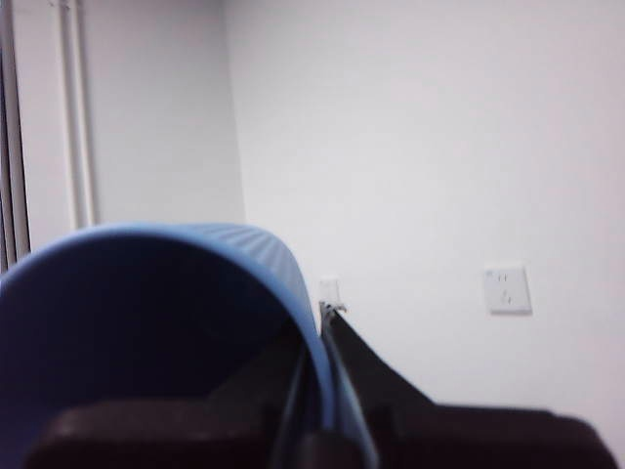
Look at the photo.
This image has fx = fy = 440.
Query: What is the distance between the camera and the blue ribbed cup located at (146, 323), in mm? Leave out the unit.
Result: 160
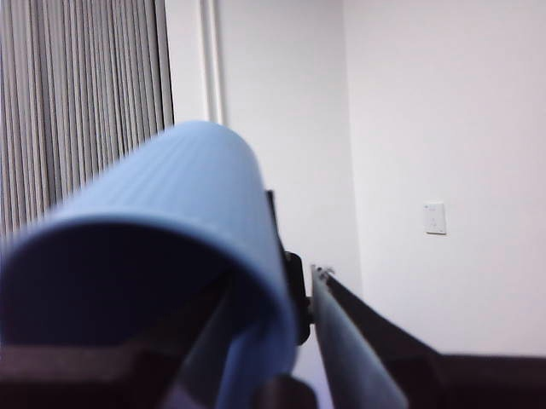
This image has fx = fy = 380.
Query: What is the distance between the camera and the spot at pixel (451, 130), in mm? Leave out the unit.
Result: 1129
